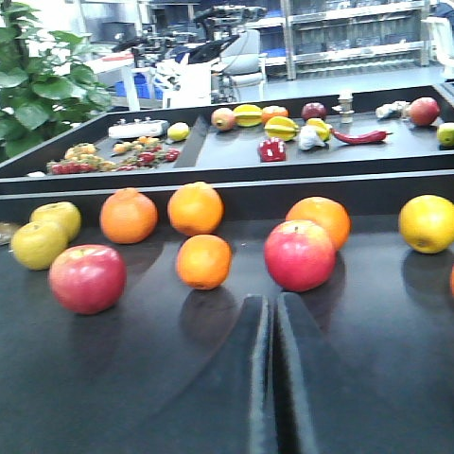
<question>Splitting the picture with one vertical line so the yellow fruit at pixel (428, 218) and the apple land on different sides, which side gets the apple: left or right?
[1] right [2] left</question>
<answer>2</answer>
<question>Which direction, left or right from the camera's perspective, does the apple travel if someone pushes it directly away from the yellow fruit at pixel (428, 218)?
[1] left [2] right</question>
<answer>1</answer>
